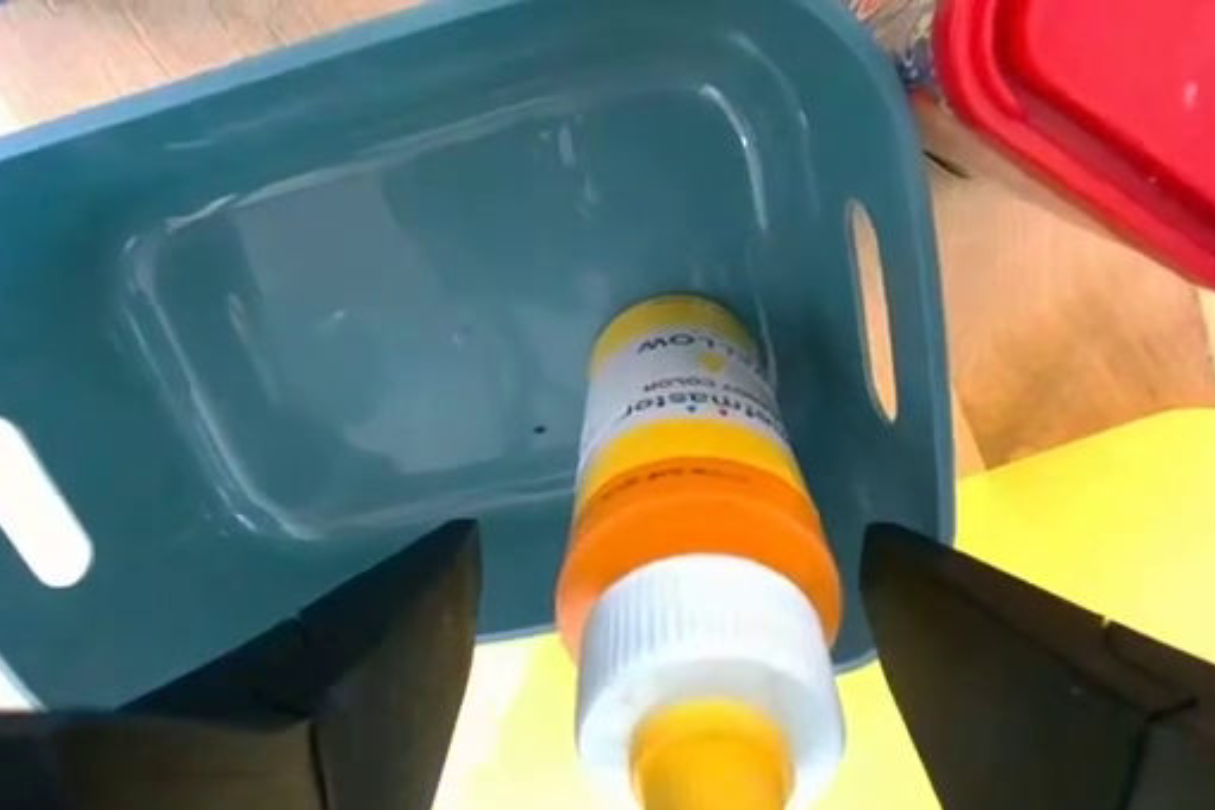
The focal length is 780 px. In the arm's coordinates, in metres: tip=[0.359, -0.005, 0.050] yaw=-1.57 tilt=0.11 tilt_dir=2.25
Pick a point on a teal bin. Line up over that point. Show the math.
Teal bin: pixel (268, 282)
Where the gripper would land: (681, 557)
Gap right in the picture ≈ -0.085 m
Gap up in the picture ≈ 0.023 m
Picture right, in the arm's axes = (cos(yaw), sin(yaw)) = (cos(-1.57), sin(-1.57)) = (0.001, -1.000)
Picture up, in the arm's axes = (-sin(yaw), cos(yaw)) = (1.000, 0.001)
Move = gap right * picture right + gap up * picture up = -0.085 * (0.001, -1.000) + 0.023 * (1.000, 0.001) = (0.023, 0.085) m
Target = tip + move = (0.359, -0.005) + (0.023, 0.085) = (0.382, 0.080) m
Distance to move = sqrt(0.023^2 + 0.085^2) = 0.088 m
Lined up to begin with (within 0.02 m)? 0.088 >= 0.02, so no
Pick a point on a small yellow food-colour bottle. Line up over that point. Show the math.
Small yellow food-colour bottle: pixel (696, 584)
Where the gripper would land: (681, 557)
Gap right in the picture ≈ 0.001 m
Gap up in the picture ≈ 0.014 m (measured in the arm's xy plane; from this camera angle, the point appears below the landing spot)
Picture right, in the arm's axes = (cos(yaw), sin(yaw)) = (cos(-1.57), sin(-1.57)) = (0.001, -1.000)
Picture up, in the arm's axes = (-sin(yaw), cos(yaw)) = (1.000, 0.001)
Move = gap right * picture right + gap up * picture up = 0.001 * (0.001, -1.000) + 0.014 * (1.000, 0.001) = (0.014, -0.001) m
Target = tip + move = (0.359, -0.005) + (0.014, -0.001) = (0.373, -0.006) m
Distance to move = sqrt(0.014^2 + (-0.001)^2) = 0.014 m
Lined up to begin with (within 0.02 m)? 0.014 < 0.02, so yes
